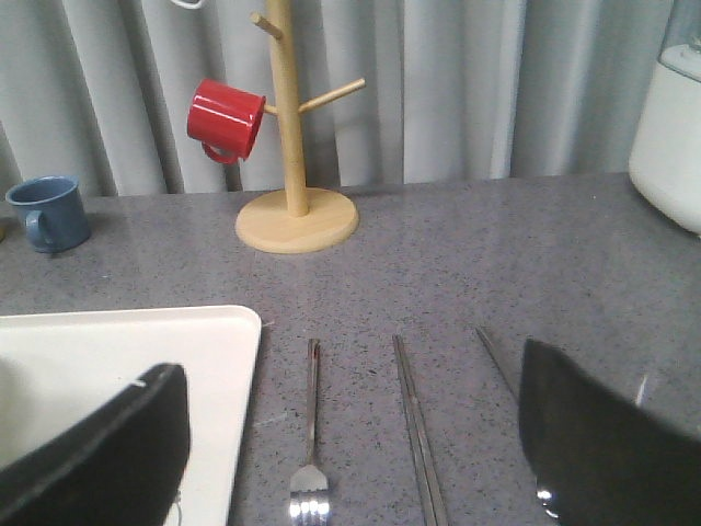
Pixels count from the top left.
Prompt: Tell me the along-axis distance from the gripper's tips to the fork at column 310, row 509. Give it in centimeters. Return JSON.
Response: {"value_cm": 16.5}

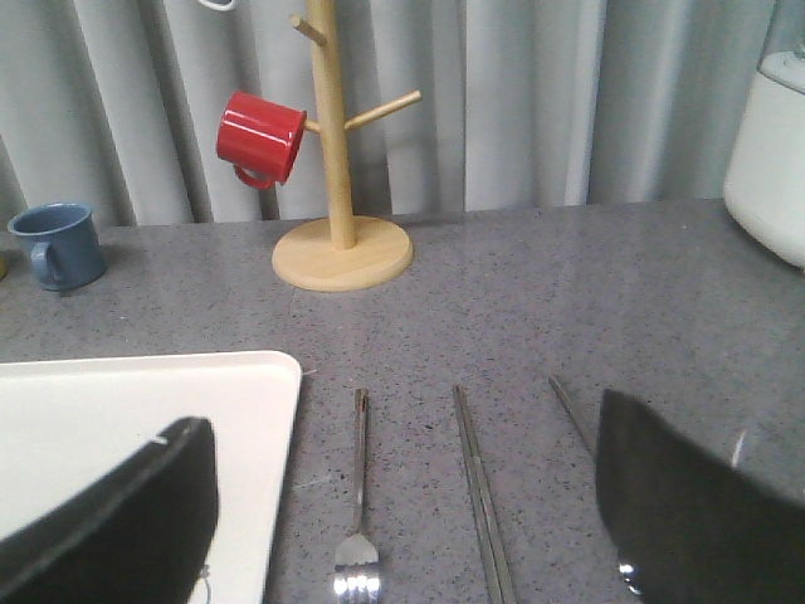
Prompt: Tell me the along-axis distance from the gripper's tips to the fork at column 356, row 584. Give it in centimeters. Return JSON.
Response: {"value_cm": 16.4}

